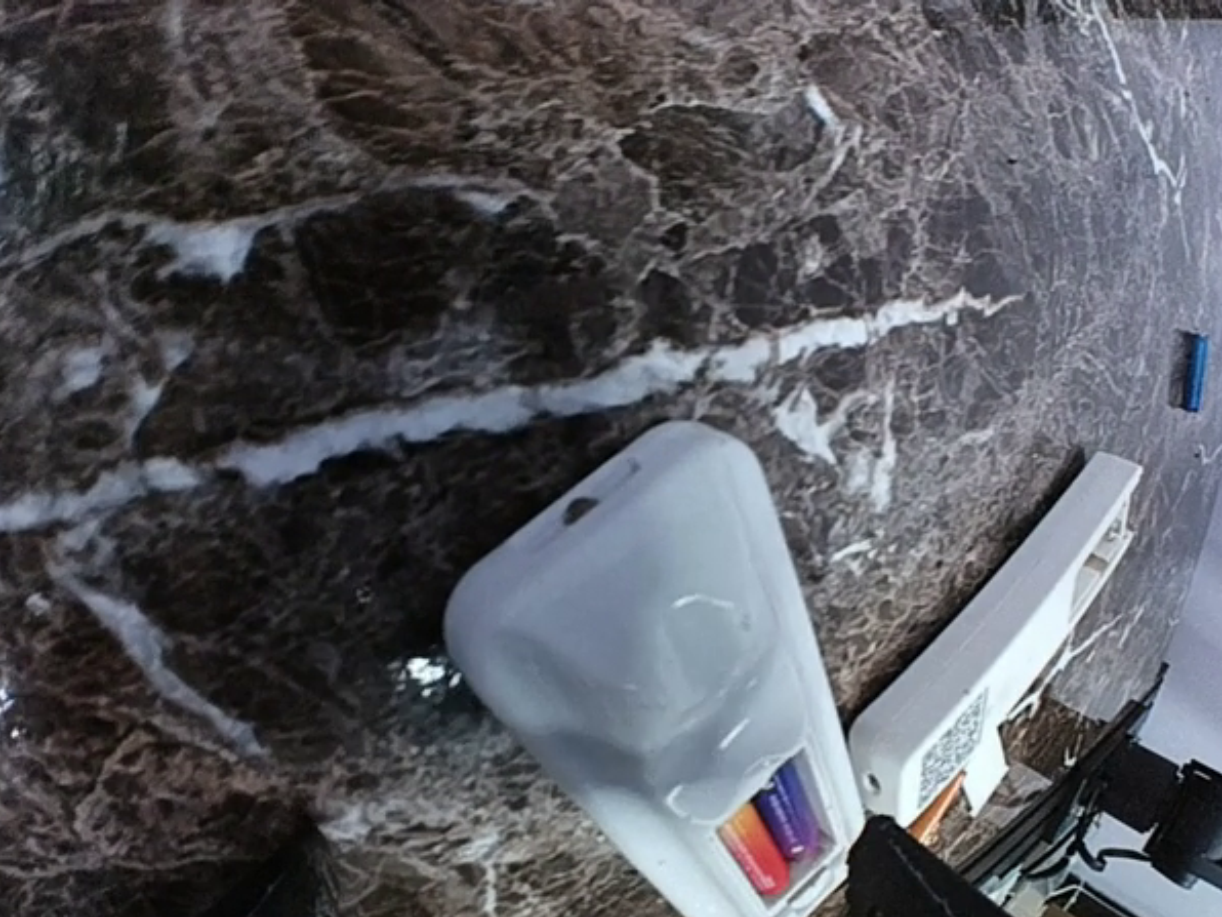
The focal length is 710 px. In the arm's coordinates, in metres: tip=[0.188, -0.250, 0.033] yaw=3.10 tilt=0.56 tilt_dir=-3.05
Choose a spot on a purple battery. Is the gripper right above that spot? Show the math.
Purple battery: pixel (782, 801)
Where the gripper would land: (523, 782)
Gap right in the image ≈ 0.043 m
Gap up in the image ≈ -0.013 m
Image right, in the arm's axes = (cos(yaw), sin(yaw)) = (cos(3.10), sin(3.10)) = (-0.999, 0.042)
Image up, in the arm's axes = (-sin(yaw), cos(yaw)) = (-0.042, -0.999)
Move = gap right * image right + gap up * image up = 0.043 * (-0.999, 0.042) + (-0.013) * (-0.042, -0.999) = (-0.042, 0.015) m
New position = tip + move = (0.188, -0.250) + (-0.042, 0.015) = (0.146, -0.235) m
Length of the move = sqrt((-0.042)^2 + 0.015^2) = 0.045 m
Lined up (within 0.02 m)? 0.045 >= 0.02, so no
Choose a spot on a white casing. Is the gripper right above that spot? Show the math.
White casing: pixel (634, 636)
Where the gripper would land: (523, 782)
Gap right in the image ≈ 0.007 m
Gap up in the image ≈ 0.036 m
Image right, in the arm's axes = (cos(yaw), sin(yaw)) = (cos(3.10), sin(3.10)) = (-0.999, 0.042)
Image up, in the arm's axes = (-sin(yaw), cos(yaw)) = (-0.042, -0.999)
Move = gap right * image right + gap up * image up = 0.007 * (-0.999, 0.042) + 0.036 * (-0.042, -0.999) = (-0.009, -0.036) m
New position = tip + move = (0.188, -0.250) + (-0.009, -0.036) = (0.179, -0.286) m
Length of the move = sqrt((-0.009)^2 + (-0.036)^2) = 0.037 m
Lined up (within 0.02 m)? 0.037 >= 0.02, so no
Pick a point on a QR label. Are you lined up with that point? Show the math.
QR label: pixel (950, 753)
Where the gripper would land: (523, 782)
Gap right in the image ≈ 0.107 m
Gap up in the image ≈ -0.035 m (measured parallel to the ground, though from here the point appears above the landing spot)
Image right, in the arm's axes = (cos(yaw), sin(yaw)) = (cos(3.10), sin(3.10)) = (-0.999, 0.042)
Image up, in the arm's axes = (-sin(yaw), cos(yaw)) = (-0.042, -0.999)
Move = gap right * image right + gap up * image up = 0.107 * (-0.999, 0.042) + (-0.035) * (-0.042, -0.999) = (-0.105, 0.039) m
New position = tip + move = (0.188, -0.250) + (-0.105, 0.039) = (0.083, -0.211) m
Length of the move = sqrt((-0.105)^2 + 0.039^2) = 0.112 m
Lined up (within 0.02 m)? 0.112 >= 0.02, so no
